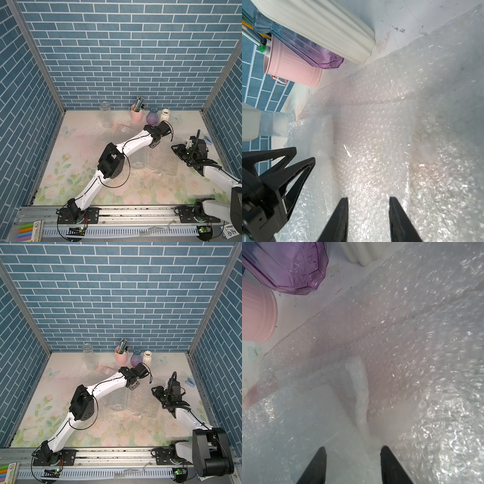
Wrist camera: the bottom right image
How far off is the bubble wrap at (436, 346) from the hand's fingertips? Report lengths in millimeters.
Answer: approximately 107 mm
